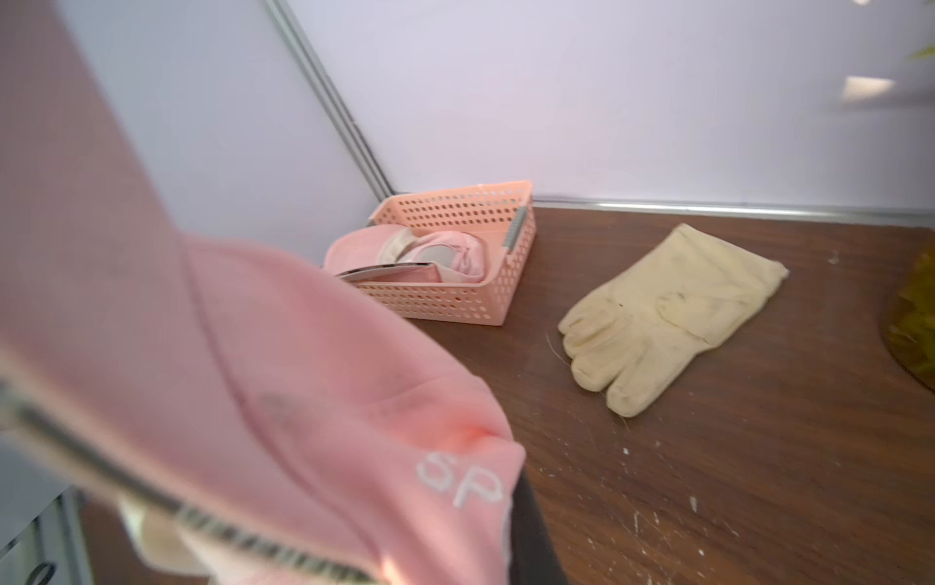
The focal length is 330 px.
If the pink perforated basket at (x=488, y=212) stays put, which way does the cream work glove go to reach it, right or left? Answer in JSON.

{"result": "left"}

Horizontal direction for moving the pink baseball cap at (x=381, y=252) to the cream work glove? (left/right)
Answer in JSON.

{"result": "right"}

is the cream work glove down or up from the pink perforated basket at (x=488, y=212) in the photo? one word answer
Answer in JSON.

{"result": "down"}

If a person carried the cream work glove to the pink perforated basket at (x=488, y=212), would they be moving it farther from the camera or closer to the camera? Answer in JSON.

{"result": "farther"}

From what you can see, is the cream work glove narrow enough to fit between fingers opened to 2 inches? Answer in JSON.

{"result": false}

